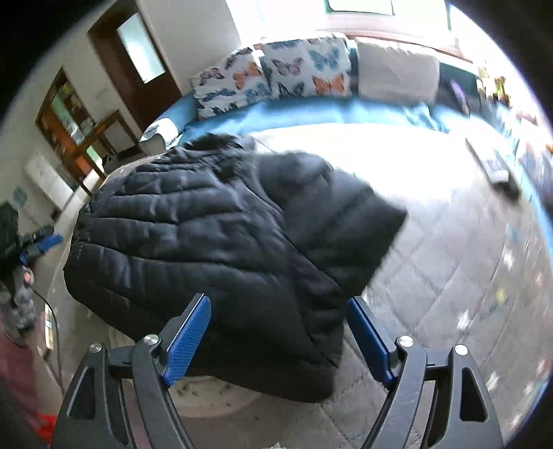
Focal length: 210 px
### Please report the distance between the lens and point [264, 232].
13.9 centimetres

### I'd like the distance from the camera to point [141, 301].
13.1 centimetres

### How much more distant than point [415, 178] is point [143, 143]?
81.2 centimetres

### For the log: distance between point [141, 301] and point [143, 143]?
139.2 centimetres

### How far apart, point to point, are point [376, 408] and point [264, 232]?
18.1 centimetres

